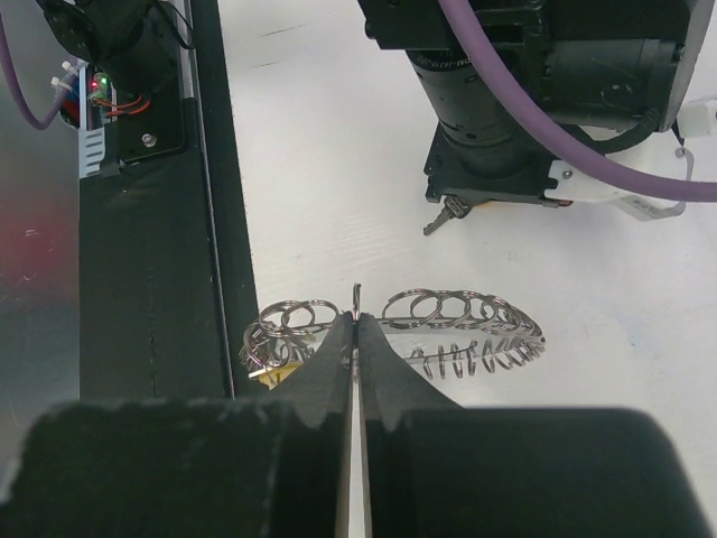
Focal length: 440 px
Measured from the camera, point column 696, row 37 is 16.3 centimetres away.
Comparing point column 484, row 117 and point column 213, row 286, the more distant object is point column 213, row 286.
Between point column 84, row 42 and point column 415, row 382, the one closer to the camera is point column 415, row 382.
